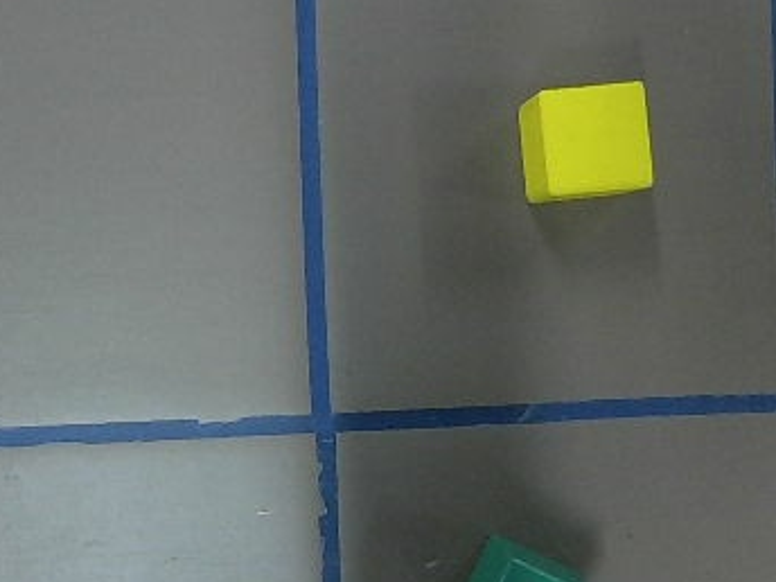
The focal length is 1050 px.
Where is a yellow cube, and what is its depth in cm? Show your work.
Pixel: (583, 134)
Edge pixels: (521, 147), (647, 135)
Size in pixels = sqrt((647 - 521)^2 + (147 - 135)^2) = 127 px
True size ≈ 5.9 cm
Distance = focal length * true size / size in pixels = 1050 * 5.9 / 127 = 48.8 cm
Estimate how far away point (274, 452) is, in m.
0.528
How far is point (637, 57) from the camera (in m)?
0.535
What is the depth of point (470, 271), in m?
0.532
